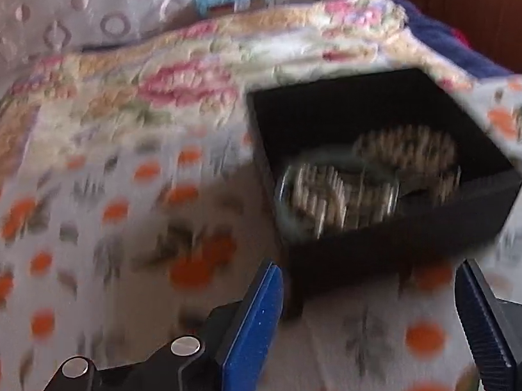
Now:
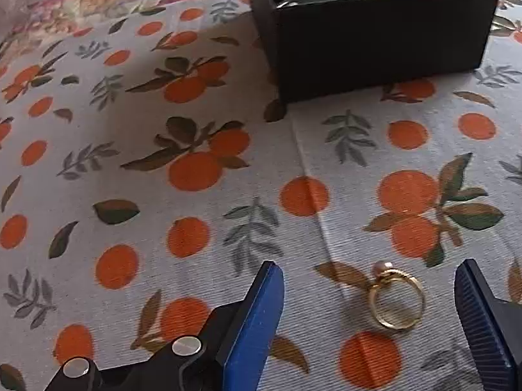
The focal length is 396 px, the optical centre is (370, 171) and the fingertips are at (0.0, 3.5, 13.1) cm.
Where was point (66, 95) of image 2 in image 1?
[66, 256]
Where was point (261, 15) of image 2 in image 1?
[264, 181]
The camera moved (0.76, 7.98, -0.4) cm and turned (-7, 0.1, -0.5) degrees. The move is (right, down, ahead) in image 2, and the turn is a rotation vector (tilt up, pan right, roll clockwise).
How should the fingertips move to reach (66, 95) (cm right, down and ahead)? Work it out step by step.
Match in image 1: (66, 256)
Lens distortion: too large to triangulate
Depth: about 20.4 cm
Right of the camera: about -20.4 cm
Down from the camera: about -5.2 cm
From the fingertips = (right, down, depth) - fingertips = (-20.4, -5.2, 20.4) - (0.0, 3.5, 13.1) = (-20.4, -8.7, 7.3) cm
If I closed now, would that point be between the fingertips? no
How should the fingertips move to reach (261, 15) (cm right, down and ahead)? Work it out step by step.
Match in image 1: (264, 181)
Lens distortion: too large to triangulate
Depth: about 20.7 cm
Right of the camera: about -6.2 cm
Down from the camera: about -8.9 cm
From the fingertips = (right, down, depth) - fingertips = (-6.2, -8.9, 20.7) - (0.0, 3.5, 13.1) = (-6.2, -12.4, 7.6) cm
If I closed now, would that point be between the fingertips? no
